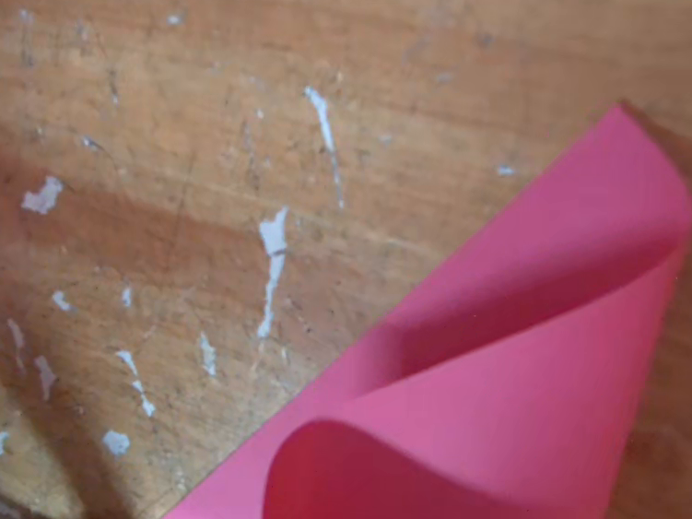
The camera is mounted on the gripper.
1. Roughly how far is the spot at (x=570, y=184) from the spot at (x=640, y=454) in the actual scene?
Close to 39 millimeters.
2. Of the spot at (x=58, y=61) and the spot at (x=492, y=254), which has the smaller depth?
The spot at (x=492, y=254) is in front.
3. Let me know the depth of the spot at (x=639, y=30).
Looks like 95 millimeters.
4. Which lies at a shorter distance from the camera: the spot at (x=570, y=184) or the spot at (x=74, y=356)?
The spot at (x=570, y=184).
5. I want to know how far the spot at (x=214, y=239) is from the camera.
114 millimeters from the camera.
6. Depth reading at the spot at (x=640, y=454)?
The spot at (x=640, y=454) sits about 97 millimeters away.
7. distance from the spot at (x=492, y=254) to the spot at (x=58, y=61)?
Close to 89 millimeters.
